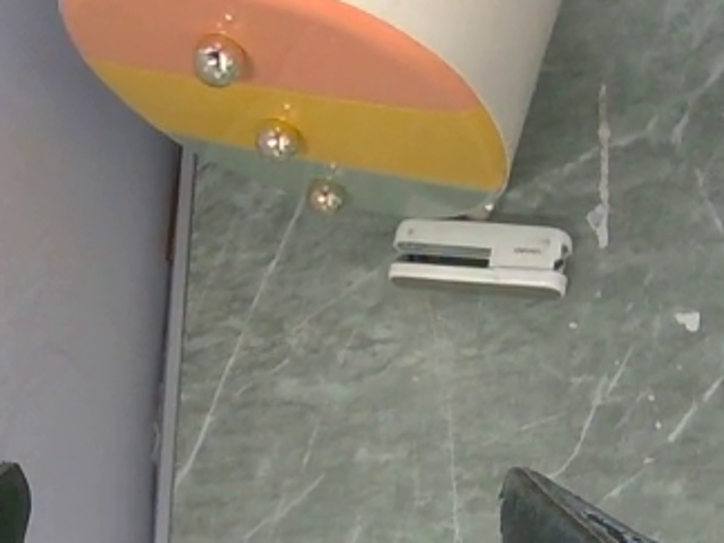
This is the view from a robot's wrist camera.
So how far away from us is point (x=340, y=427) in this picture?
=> 55.0 cm
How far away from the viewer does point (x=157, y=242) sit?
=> 64.5 cm
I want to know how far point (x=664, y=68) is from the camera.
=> 56.1 cm
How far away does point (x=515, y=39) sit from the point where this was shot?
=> 42.3 cm
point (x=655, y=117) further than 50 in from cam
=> No
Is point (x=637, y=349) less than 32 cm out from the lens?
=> No
